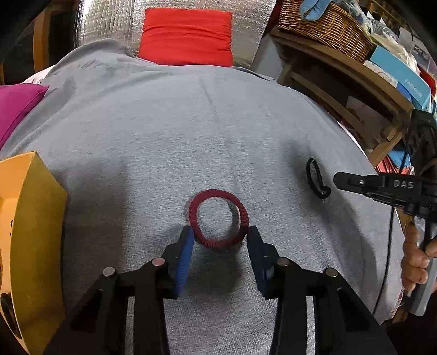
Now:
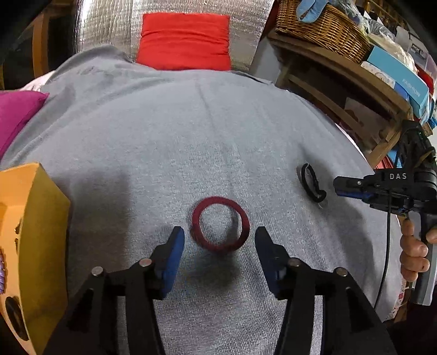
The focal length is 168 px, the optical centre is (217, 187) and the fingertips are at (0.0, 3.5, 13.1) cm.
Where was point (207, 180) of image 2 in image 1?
[210, 173]
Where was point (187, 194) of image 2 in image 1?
[190, 187]
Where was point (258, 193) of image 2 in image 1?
[262, 187]
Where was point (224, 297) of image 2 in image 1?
[228, 294]
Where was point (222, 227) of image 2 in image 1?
[222, 221]
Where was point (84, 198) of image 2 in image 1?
[82, 191]
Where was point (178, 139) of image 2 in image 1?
[181, 131]
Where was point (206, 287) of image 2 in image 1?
[209, 285]
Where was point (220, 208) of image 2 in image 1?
[220, 202]
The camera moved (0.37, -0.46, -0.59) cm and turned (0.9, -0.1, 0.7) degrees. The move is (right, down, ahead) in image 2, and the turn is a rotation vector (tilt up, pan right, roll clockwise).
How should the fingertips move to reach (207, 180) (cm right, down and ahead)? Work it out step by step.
Same point in image 1: (210, 173)
Lens distortion: small
Corrected for the turn = (210, 173) rotated by (-0.9, 0.1, -0.7) degrees = (210, 176)
Shift in y = 176 - 180 = -4 px, too small to triangulate
Depth by eye ≈ 17.5 cm
Right of the camera = (x - centre x) · depth / focal length = (207 - 217) · 17.5 / 168 = -1.0 cm
Down from the camera = (y - centre y) · depth / focal length = (180 - 187) · 17.5 / 168 = -0.7 cm
Offset = (right, down, depth) - fingertips = (-1.0, -0.7, 17.5) - (0.0, 3.5, 13.1) = (-1.0, -4.2, 4.4) cm
Between the fingers? no
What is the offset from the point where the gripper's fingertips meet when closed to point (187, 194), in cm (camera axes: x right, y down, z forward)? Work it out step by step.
Same point in image 1: (190, 187)
Lens distortion: small
Corrected for the turn = (190, 187) rotated by (-0.9, 0.1, -0.7) degrees = (190, 190)
Shift in y = 190 - 194 = -4 px, too small to triangulate
Depth by eye ≈ 16.1 cm
Right of the camera = (x - centre x) · depth / focal length = (187 - 217) · 16.1 / 168 = -2.9 cm
Down from the camera = (y - centre y) · depth / focal length = (194 - 187) · 16.1 / 168 = 0.7 cm
Offset = (right, down, depth) - fingertips = (-2.9, 0.7, 16.1) - (0.0, 3.5, 13.1) = (-2.9, -2.8, 3.0) cm
Between the fingers? no
